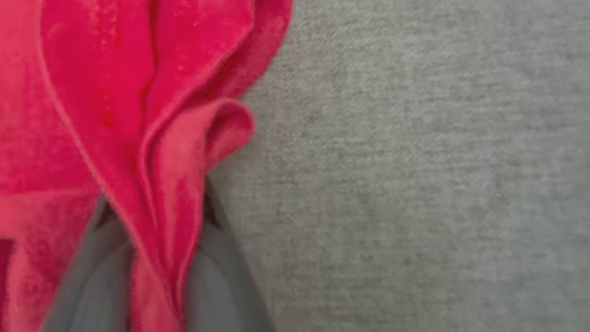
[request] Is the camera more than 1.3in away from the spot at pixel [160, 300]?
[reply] yes
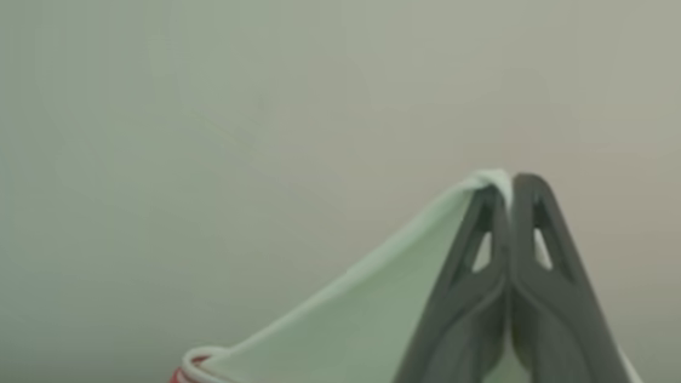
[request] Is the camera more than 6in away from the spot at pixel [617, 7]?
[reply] yes
